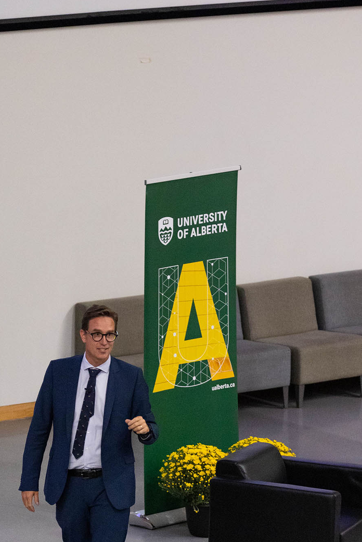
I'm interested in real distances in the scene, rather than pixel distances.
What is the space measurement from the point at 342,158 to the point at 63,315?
12.1ft

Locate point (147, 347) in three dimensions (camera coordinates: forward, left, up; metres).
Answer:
(16.82, 0.21, -0.47)

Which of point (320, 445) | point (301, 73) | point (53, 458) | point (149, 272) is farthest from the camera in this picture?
point (301, 73)

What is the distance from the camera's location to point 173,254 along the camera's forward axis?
1696cm

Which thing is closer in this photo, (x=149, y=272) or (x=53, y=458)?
(x=53, y=458)

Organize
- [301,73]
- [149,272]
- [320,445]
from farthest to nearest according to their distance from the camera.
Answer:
1. [301,73]
2. [320,445]
3. [149,272]

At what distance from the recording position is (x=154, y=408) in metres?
16.9

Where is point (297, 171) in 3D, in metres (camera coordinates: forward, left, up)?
(24.08, -1.03, 0.88)

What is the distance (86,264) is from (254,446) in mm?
7291

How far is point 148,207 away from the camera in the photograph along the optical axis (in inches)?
656

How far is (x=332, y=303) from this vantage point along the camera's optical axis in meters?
24.2

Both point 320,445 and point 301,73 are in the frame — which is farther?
point 301,73

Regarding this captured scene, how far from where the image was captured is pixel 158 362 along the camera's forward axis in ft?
55.3

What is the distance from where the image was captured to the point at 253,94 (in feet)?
76.5

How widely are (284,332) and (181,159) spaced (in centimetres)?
192

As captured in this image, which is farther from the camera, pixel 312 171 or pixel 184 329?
pixel 312 171

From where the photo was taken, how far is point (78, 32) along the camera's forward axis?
21.4 m

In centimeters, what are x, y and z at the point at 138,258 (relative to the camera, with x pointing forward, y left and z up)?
(2267, 36, 10)

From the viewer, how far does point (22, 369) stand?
21.8 metres

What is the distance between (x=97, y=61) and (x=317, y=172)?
10.9 ft

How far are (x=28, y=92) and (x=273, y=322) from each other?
3513 mm

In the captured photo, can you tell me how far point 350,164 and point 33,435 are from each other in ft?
39.3

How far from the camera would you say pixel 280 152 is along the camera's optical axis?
23.8m
